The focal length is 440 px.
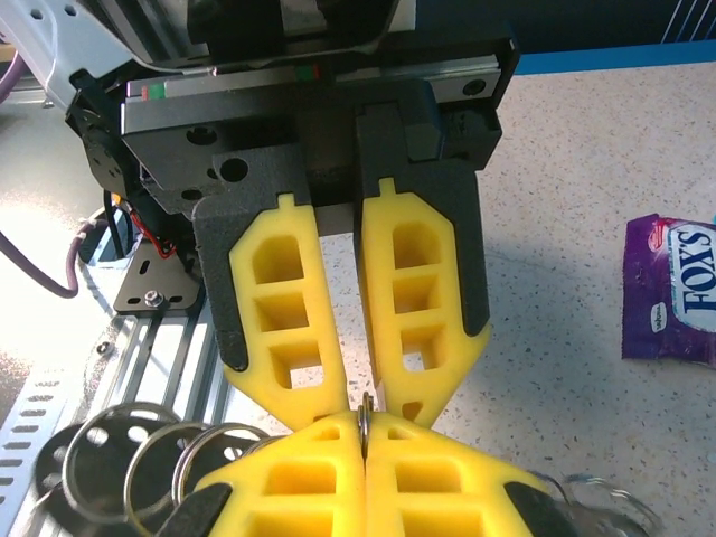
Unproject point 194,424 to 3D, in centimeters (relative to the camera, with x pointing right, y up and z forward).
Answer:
(-10.7, -9.8, 28.1)

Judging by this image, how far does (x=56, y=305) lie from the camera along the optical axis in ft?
1.192

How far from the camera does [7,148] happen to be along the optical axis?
20.84 inches

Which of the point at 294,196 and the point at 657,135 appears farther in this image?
the point at 657,135

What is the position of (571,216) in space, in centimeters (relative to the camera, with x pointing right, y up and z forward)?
(18.6, 5.0, 38.3)

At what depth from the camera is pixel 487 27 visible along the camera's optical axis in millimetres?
112

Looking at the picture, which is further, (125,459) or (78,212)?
(78,212)

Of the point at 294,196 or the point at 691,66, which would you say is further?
the point at 691,66

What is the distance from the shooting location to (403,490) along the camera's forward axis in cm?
7.2

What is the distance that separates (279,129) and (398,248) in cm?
4.0

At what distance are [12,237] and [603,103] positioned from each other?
0.638m

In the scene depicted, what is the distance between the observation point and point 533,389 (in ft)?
0.943

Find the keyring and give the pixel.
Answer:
(365, 410)

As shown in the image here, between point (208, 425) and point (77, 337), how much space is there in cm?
14.3

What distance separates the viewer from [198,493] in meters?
0.062

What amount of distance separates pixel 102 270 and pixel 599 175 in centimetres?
46.6

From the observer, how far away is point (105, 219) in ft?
1.422

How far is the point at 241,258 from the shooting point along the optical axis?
0.315ft
